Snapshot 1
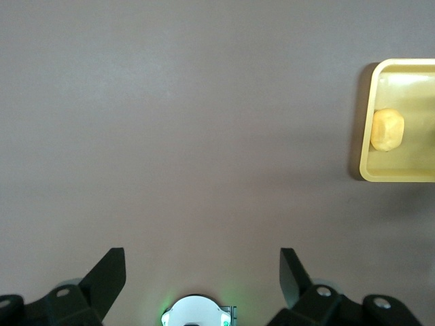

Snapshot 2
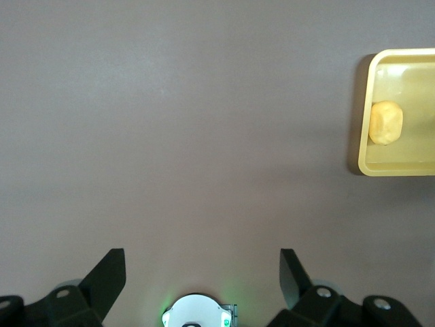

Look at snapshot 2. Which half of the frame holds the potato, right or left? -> Right.
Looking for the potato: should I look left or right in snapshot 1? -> Right.
